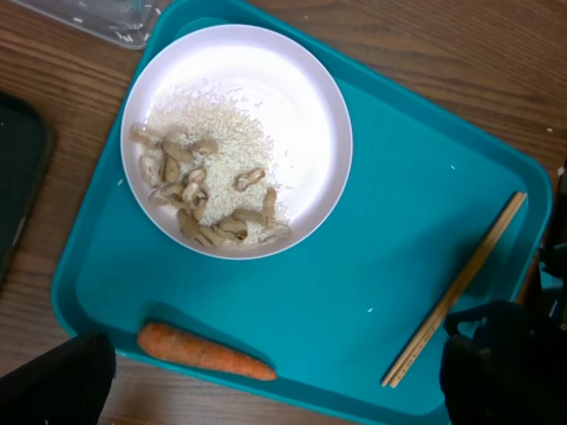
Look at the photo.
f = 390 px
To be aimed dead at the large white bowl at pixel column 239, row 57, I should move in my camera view up.
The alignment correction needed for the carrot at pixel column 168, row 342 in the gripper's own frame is 88 millimetres left and 155 millimetres down.
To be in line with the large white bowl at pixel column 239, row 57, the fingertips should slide 32 millimetres left.
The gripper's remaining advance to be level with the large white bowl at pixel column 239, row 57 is 264 millimetres.
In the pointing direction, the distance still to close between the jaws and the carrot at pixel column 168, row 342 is 158 millimetres.
